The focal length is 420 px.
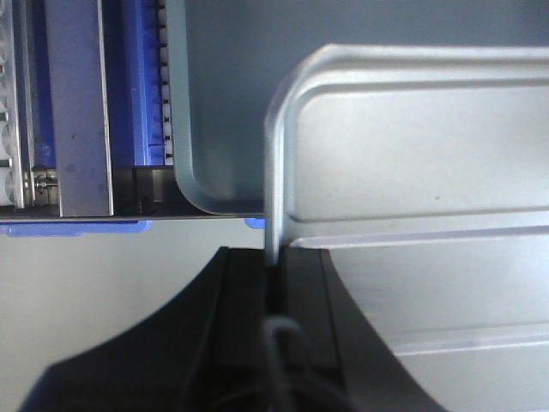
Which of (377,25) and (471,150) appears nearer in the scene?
(471,150)

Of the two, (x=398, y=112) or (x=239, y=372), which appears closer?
(x=239, y=372)

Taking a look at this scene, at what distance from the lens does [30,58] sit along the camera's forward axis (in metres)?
0.28

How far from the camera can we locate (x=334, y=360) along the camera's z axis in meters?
0.07

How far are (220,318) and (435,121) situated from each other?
9.4 cm

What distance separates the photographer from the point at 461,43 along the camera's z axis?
1.003ft

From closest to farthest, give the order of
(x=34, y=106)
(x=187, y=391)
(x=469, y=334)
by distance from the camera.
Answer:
(x=187, y=391), (x=469, y=334), (x=34, y=106)

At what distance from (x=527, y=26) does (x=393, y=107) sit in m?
0.25

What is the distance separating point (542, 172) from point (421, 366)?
0.282 ft

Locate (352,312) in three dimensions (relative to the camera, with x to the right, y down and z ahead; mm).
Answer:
(18, 25, 86)

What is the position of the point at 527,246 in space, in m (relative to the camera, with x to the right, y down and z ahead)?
(0.097, 0.022, 0.157)

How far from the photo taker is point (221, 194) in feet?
0.98

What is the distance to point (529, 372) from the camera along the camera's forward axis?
18.1 centimetres

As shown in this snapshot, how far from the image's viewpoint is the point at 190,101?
0.977ft

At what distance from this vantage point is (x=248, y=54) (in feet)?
0.98

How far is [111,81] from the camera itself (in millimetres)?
284

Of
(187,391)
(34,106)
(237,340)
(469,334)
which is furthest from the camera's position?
(34,106)

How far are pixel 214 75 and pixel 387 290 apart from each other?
0.20 m

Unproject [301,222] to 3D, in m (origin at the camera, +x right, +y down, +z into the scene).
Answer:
(0.012, 0.011, 0.131)

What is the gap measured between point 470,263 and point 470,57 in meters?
0.07

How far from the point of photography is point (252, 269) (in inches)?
4.11

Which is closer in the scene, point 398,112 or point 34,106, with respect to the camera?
point 398,112

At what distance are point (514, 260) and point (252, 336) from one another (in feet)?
0.40
